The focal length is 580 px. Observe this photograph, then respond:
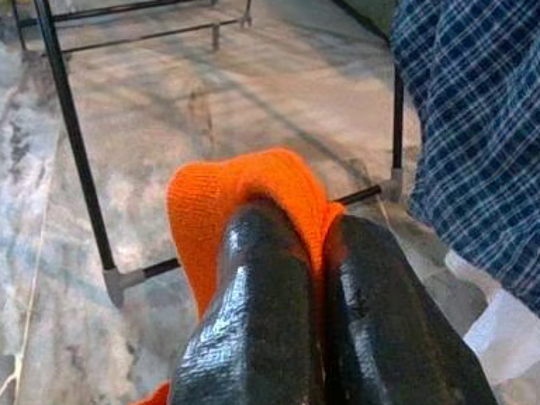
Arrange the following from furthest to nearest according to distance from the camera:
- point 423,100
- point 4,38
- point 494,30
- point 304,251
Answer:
point 4,38, point 423,100, point 494,30, point 304,251

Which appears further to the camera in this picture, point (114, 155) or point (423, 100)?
point (114, 155)

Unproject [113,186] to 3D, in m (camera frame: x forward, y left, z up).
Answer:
(0.999, 0.277, 0.029)

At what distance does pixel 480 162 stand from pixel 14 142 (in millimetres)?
854

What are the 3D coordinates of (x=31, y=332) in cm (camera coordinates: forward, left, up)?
(79.3, 33.5, -18.3)

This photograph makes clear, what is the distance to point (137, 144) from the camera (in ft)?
3.544

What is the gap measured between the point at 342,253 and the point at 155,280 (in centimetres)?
83.0

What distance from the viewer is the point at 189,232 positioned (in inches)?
4.10

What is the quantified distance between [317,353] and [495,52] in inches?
17.99

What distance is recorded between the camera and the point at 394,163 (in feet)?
3.432

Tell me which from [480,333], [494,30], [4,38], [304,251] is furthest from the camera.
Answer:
[4,38]

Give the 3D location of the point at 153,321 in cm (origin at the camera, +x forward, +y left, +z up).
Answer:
(82.9, 17.0, -17.4)

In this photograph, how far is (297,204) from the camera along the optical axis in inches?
3.21

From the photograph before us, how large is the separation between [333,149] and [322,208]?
1067mm

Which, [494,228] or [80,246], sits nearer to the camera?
[494,228]

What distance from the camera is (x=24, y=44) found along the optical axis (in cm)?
122.7

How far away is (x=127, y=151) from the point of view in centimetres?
106.2

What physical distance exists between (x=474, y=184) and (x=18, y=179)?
2.567 ft

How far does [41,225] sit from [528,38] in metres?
0.767

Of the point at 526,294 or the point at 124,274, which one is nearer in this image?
the point at 526,294

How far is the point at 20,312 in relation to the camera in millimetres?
811

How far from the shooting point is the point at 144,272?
0.834 meters

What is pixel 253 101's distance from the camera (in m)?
1.213
